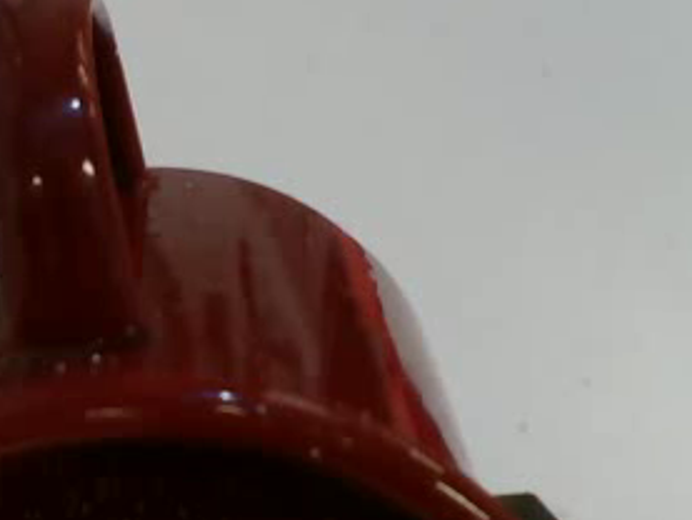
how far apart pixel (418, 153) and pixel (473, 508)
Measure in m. 0.474 metres
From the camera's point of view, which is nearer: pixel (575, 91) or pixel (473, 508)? pixel (473, 508)
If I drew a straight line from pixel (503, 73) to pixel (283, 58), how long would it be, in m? 0.090 metres
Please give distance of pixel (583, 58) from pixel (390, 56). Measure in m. 0.080 metres
